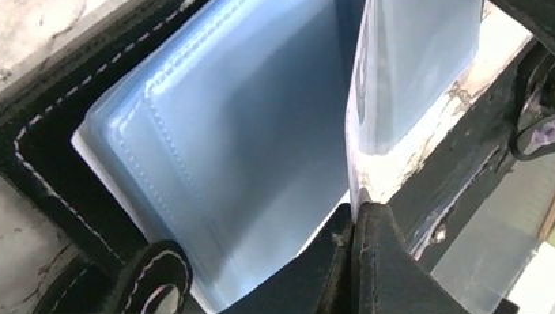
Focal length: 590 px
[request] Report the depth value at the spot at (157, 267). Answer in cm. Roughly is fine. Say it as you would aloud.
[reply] eleven centimetres
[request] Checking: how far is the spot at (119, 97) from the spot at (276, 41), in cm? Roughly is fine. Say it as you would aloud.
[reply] four centimetres
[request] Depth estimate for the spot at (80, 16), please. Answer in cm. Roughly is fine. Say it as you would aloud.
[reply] ten centimetres
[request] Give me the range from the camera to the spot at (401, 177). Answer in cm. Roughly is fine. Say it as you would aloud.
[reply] twenty-five centimetres
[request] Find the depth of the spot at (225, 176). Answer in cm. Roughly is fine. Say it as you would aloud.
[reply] thirteen centimetres
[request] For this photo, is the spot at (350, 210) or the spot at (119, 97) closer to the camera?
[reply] the spot at (119, 97)
